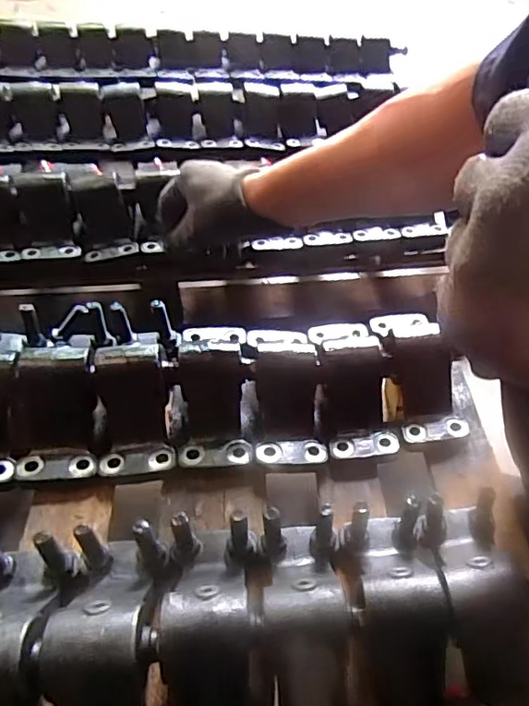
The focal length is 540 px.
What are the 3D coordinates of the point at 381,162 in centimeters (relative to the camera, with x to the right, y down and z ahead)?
(10.1, -15.5, 47.3)

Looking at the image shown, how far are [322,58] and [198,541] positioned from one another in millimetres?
1451

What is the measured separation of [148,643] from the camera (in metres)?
0.425

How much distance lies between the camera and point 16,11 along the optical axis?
2.253 meters

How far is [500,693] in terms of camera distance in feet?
1.411

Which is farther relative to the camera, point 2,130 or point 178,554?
point 2,130

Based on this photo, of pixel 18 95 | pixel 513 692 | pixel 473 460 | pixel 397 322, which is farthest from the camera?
pixel 18 95

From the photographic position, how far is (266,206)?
52.1 centimetres

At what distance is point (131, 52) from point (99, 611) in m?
1.418

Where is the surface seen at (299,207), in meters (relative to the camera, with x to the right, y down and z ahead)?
(0.035, -0.126, 0.514)

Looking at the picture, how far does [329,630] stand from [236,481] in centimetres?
21.8

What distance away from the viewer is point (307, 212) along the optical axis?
0.517 meters

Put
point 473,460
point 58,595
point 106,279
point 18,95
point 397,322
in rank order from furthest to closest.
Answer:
point 18,95 → point 106,279 → point 397,322 → point 473,460 → point 58,595

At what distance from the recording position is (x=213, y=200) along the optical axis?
528 mm

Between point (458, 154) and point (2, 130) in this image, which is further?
point (2, 130)

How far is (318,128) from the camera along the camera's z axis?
1264 mm

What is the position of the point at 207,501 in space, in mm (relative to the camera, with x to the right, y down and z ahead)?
(-59, 162, 584)

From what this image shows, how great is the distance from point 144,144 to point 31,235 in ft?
1.046

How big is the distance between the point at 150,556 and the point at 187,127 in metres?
1.036

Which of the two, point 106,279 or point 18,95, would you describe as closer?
point 106,279

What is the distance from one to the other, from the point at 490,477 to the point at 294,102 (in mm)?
970

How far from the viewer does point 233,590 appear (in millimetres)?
442

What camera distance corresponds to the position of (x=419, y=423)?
2.046 feet
